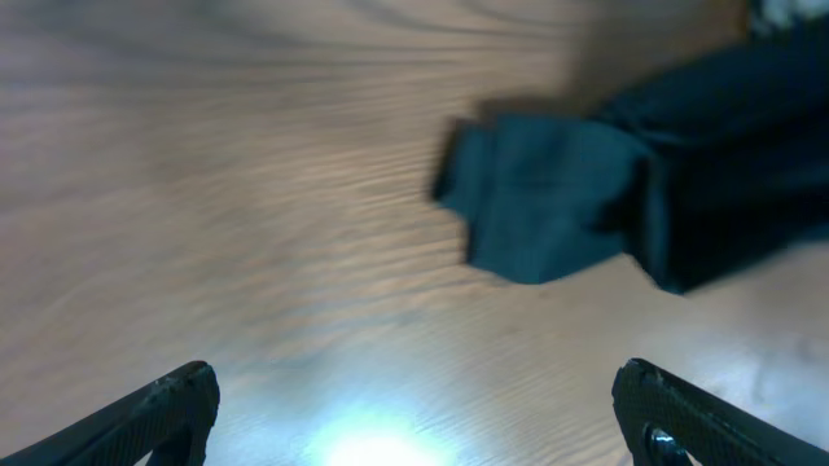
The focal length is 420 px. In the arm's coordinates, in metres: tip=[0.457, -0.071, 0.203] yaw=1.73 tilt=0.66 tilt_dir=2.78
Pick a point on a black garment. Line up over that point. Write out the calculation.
Black garment: at (680, 180)
Where the gripper would land: (305, 310)
Error right in the picture ≈ 0.331 m
Error up in the picture ≈ 0.117 m
Picture right, in the arm's axes = (cos(yaw), sin(yaw)) = (cos(1.73), sin(1.73)) = (-0.159, 0.987)
Picture up, in the arm's axes = (-sin(yaw), cos(yaw)) = (-0.987, -0.159)
Move = error right × picture right + error up × picture up = 0.331 × (-0.159, 0.987) + 0.117 × (-0.987, -0.159) = (-0.168, 0.308) m
Target = tip + move = (0.457, -0.071) + (-0.168, 0.308) = (0.289, 0.237) m
Distance to move = √((-0.168)² + 0.308²) = 0.351 m
Lined up already (within 0.02 m)? 0.351 ≥ 0.02, so no
